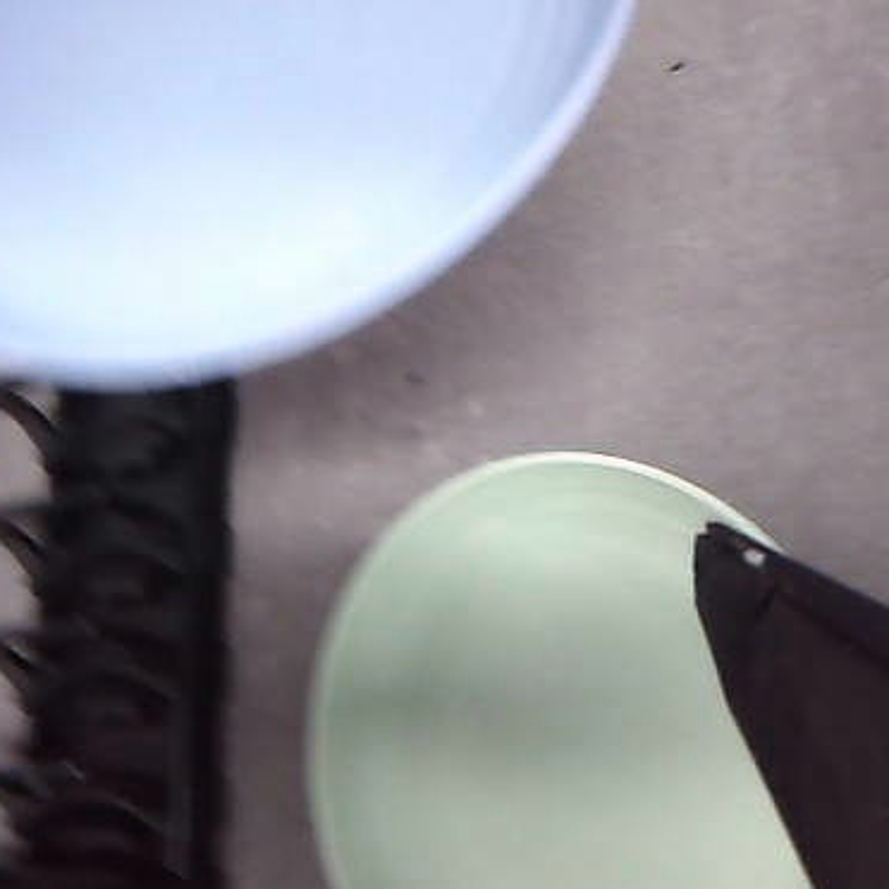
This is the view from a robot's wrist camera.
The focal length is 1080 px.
**Question:** wrist view, how much up or down to line the jaws with the green plate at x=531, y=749? [cm]
**Answer:** 19.8cm down.

**Question:** How far to go forward till I'm level with the green plate? [cm]
**Answer:** 19.7cm.

**Question:** distance left right from fingers to the green plate? [cm]
**Answer:** 7.0cm right.

